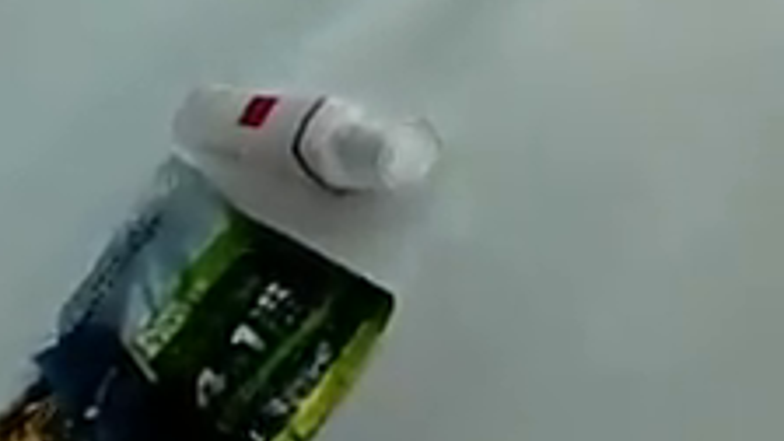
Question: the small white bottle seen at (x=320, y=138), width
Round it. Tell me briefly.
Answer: Maybe 0.03 meters.

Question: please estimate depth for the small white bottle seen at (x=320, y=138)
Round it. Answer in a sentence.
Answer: Its depth is about 0.26 meters.

